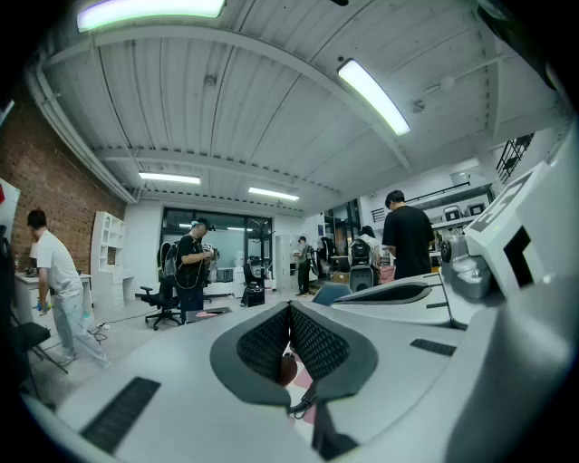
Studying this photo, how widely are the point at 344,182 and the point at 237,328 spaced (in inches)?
143.77

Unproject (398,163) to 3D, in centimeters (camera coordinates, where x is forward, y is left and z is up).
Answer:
(224.0, -224.2, 141.0)

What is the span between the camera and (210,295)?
124.18 inches

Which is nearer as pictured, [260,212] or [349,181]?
[349,181]

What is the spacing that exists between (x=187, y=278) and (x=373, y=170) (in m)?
3.775

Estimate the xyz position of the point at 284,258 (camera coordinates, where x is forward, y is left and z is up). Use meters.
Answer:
(4.167, 0.139, -0.840)

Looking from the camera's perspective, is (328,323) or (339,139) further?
(339,139)

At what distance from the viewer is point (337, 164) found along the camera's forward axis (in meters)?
2.534

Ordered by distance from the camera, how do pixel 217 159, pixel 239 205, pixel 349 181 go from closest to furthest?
pixel 217 159, pixel 349 181, pixel 239 205

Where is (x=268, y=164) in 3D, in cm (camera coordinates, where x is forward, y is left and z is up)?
(255.8, 41.2, 133.7)

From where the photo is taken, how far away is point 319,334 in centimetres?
6.7

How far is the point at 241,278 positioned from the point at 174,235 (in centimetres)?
235.1

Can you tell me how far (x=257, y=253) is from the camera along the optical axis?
14.387ft

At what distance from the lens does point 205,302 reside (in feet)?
9.290

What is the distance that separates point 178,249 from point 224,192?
2635 mm

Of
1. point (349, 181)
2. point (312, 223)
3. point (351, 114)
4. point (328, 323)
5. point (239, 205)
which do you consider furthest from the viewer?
point (312, 223)

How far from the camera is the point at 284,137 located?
6.221ft

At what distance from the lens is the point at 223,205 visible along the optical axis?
12.947ft

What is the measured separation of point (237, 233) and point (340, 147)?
3.668 meters

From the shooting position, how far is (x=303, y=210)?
16.017 ft

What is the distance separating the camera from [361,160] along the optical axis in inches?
92.37

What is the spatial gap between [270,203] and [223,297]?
3162 mm
